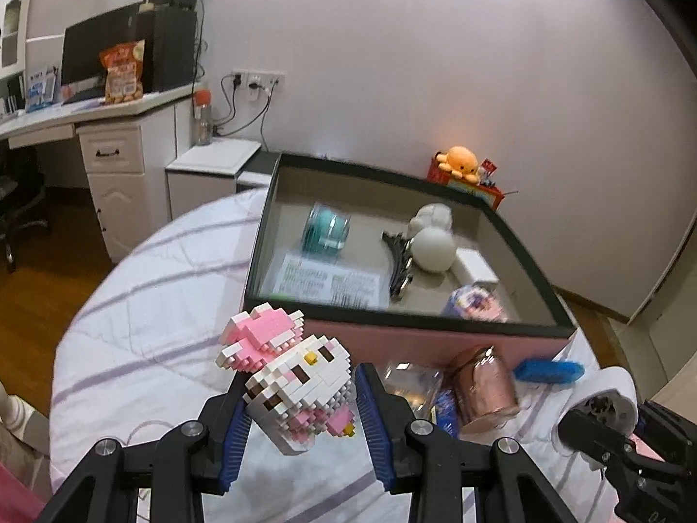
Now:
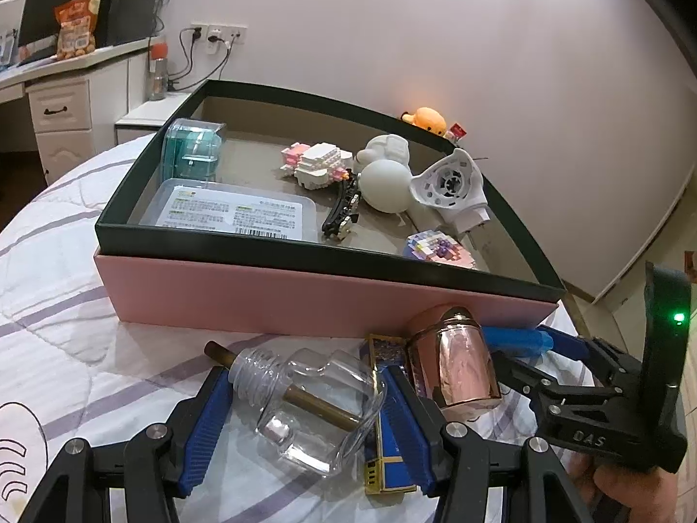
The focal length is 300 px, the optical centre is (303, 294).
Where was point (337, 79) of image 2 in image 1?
[373, 124]
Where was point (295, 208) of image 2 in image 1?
[374, 279]
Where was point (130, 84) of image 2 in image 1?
[177, 129]
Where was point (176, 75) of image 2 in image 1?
[220, 121]
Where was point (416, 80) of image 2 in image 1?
[447, 120]
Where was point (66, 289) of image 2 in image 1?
[193, 335]
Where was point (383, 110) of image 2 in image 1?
[419, 152]
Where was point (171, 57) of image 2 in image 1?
[215, 103]
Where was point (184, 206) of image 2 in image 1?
[294, 273]
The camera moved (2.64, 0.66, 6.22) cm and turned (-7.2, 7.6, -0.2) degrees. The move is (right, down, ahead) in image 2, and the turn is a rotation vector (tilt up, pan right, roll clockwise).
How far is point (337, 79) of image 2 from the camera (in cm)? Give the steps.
In image 1: (373, 124)
Lens distortion: too large to triangulate
Estimated depth ≈ 103.1 cm
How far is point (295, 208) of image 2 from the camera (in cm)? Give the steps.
In image 1: (374, 279)
Lens distortion: small
Without the rotation = (374, 279) rotated by (7.2, -7.6, 0.2) degrees = (334, 242)
Disparity in x = 334 - 295 = 39 px
Pixels from centre = 334 - 303 = 31 px
Depth = (focal length × move right - pixels from centre × move ahead) / disparity = (300 × 2.64 - 31 × 6.22) / 39 = (792 - 192.82) / 39 = 599.18 / 39 = 15.4 cm
